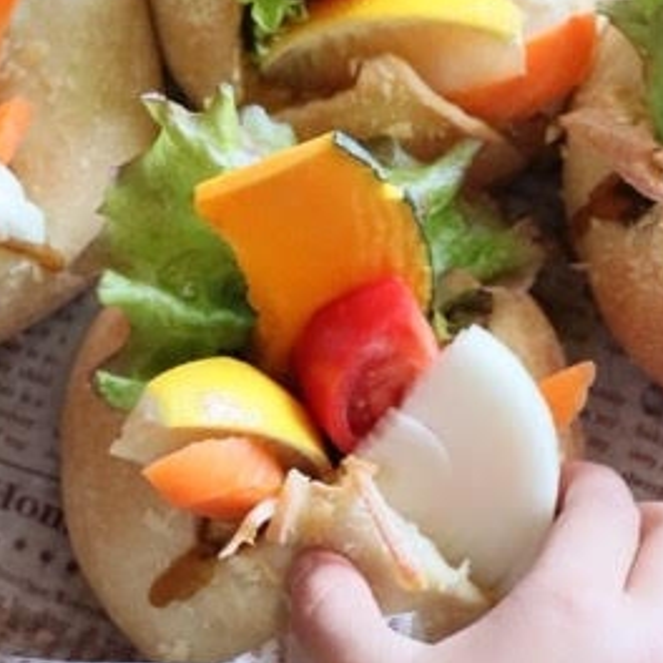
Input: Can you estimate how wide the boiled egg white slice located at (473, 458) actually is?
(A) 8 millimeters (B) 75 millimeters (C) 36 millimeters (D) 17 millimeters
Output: C
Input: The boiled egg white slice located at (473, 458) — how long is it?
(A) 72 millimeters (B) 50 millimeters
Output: B
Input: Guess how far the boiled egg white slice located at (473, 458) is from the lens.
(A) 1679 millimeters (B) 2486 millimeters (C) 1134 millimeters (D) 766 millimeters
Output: D
